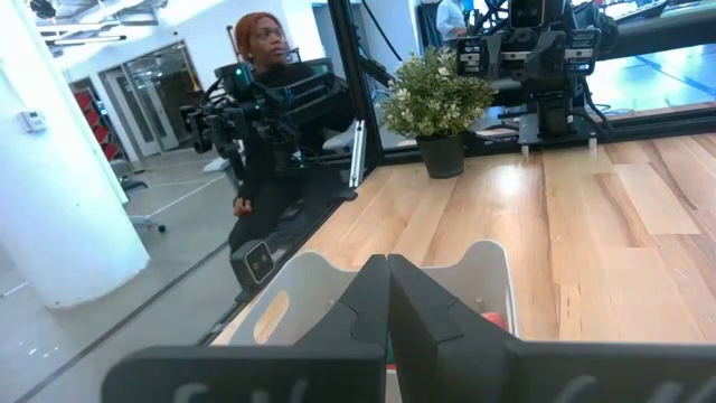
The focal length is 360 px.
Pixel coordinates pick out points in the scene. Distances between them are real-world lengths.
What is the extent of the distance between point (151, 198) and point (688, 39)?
4.431 meters

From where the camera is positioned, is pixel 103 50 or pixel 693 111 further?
pixel 103 50

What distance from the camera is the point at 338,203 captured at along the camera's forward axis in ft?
2.207

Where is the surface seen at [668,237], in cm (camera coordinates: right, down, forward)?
(31.8, 3.5, 36.5)

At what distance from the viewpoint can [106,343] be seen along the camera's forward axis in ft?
6.259

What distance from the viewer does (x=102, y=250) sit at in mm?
2371

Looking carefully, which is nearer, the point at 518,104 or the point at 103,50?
the point at 518,104

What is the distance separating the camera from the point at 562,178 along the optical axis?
0.544 metres

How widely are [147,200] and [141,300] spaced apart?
2154 millimetres

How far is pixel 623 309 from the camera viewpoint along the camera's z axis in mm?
299

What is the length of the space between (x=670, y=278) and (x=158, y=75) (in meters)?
5.485

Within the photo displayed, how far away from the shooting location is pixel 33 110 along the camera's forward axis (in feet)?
6.769

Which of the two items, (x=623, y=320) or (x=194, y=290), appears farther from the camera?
(x=194, y=290)

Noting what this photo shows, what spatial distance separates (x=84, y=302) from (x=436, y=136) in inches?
107.65

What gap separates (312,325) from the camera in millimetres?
344

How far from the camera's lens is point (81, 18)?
4311 millimetres

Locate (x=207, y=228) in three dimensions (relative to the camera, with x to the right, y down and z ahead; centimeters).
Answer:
(-124.7, 21.8, 305.3)
